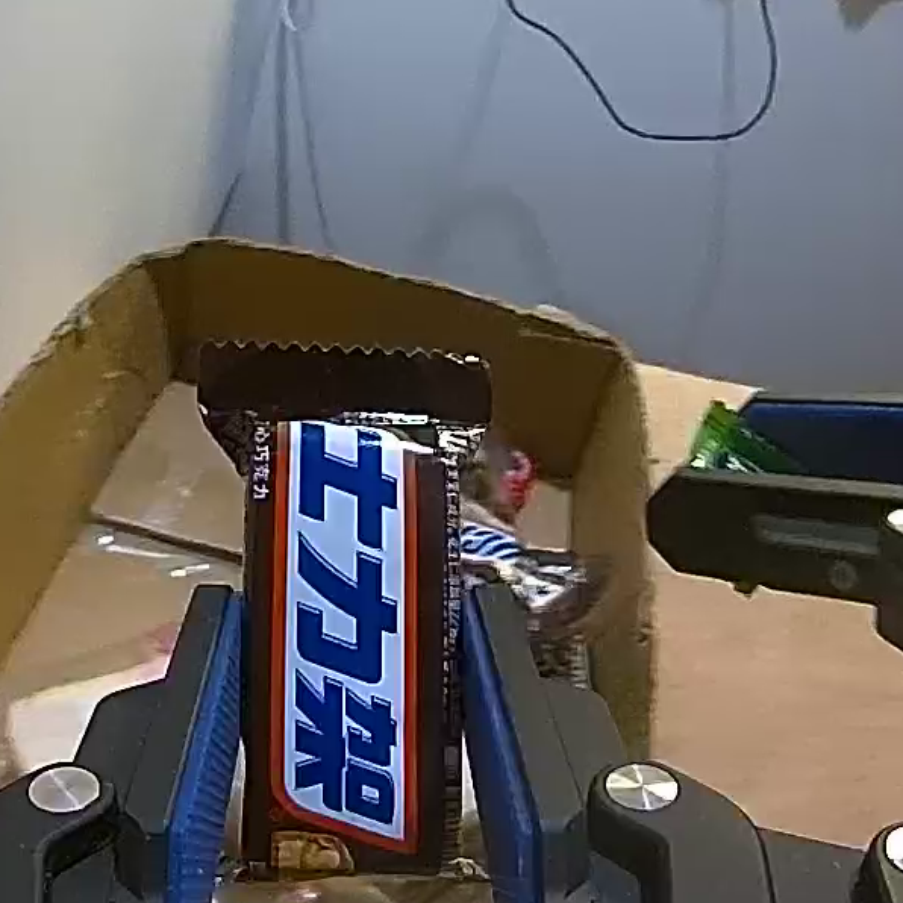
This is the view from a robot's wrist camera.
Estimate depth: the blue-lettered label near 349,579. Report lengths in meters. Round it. About 0.11 meters from the camera.
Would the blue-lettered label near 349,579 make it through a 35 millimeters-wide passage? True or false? true
